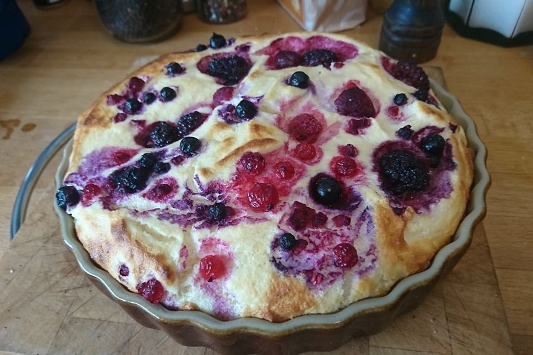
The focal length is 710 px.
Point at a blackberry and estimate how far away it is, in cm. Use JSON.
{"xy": [402, 172], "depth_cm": 34.5}
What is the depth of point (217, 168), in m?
0.357
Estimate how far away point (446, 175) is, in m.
0.355
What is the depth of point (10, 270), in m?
0.391
